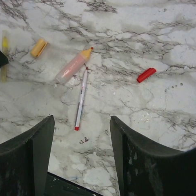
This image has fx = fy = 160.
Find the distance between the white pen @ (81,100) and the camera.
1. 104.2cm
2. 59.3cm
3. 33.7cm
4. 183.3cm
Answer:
3. 33.7cm
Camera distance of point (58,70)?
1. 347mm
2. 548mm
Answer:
1. 347mm
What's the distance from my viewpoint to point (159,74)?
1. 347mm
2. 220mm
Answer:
1. 347mm
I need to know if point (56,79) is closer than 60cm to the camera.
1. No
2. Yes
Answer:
2. Yes
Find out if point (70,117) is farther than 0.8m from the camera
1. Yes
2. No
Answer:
2. No
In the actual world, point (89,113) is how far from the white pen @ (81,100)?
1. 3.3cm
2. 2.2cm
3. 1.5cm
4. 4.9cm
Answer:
1. 3.3cm
